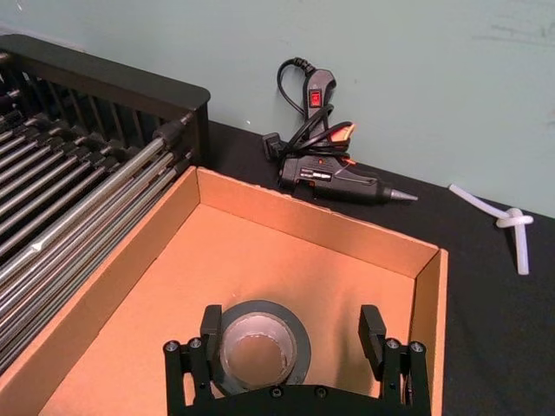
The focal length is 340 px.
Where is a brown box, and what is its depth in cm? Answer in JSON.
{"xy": [226, 242], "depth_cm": 27.3}
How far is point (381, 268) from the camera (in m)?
0.27
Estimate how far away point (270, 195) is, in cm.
26.2
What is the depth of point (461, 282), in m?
0.27
